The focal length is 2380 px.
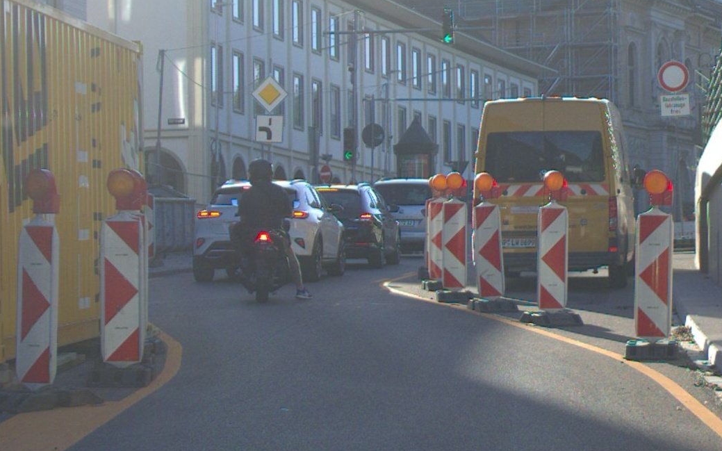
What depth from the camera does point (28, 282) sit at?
16.4 meters

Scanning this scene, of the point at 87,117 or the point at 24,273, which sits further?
the point at 87,117

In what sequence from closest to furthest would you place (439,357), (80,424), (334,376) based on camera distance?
(80,424) → (334,376) → (439,357)

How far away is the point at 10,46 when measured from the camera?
16.0m

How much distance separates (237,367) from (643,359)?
3482 mm

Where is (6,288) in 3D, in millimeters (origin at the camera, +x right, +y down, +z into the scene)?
(-2319, 410, 15674)

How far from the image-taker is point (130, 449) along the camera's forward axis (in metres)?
13.2

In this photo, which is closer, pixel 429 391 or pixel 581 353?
pixel 429 391

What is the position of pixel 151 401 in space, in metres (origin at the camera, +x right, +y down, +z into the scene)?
(-1.40, 1.17, 16.00)

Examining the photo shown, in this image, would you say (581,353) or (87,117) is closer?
(87,117)

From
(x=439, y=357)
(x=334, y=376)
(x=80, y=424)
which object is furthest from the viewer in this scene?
(x=439, y=357)

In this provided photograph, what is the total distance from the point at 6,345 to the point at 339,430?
2798 millimetres

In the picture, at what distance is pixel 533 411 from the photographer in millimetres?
15532

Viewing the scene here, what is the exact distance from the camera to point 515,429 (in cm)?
1435

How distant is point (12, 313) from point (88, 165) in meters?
2.64

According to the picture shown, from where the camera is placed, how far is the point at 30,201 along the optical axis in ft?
54.5

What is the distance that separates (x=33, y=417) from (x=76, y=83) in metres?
3.88

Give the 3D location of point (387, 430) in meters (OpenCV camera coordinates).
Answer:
(0.16, 1.22, 14.27)

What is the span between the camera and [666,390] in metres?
16.9

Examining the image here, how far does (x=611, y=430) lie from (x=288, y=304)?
13.6 m

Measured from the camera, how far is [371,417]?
49.2ft

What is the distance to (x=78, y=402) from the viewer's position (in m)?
15.4

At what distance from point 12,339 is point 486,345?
610cm
